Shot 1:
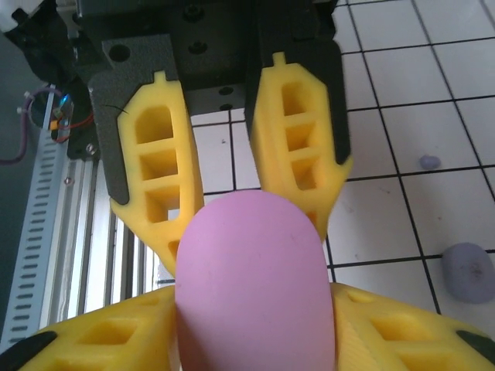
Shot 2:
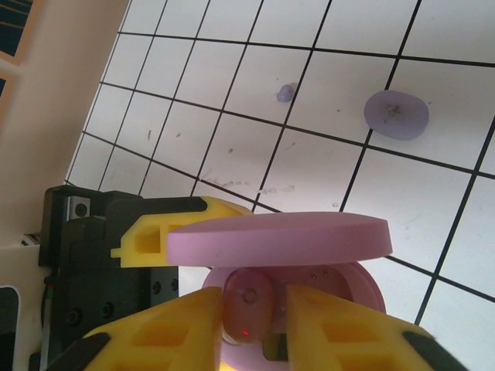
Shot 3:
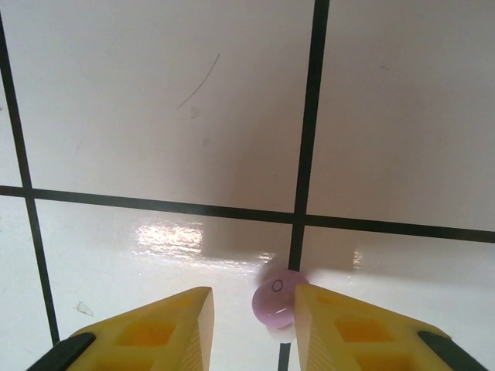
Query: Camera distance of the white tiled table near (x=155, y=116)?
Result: 0.097 m
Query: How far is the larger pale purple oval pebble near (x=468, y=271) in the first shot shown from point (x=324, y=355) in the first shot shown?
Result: 0.306 m
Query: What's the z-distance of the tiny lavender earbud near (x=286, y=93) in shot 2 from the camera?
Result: 0.369 m
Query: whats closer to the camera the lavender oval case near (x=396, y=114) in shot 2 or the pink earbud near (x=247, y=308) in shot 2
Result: The pink earbud
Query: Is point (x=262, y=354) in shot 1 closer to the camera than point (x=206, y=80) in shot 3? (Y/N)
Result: Y
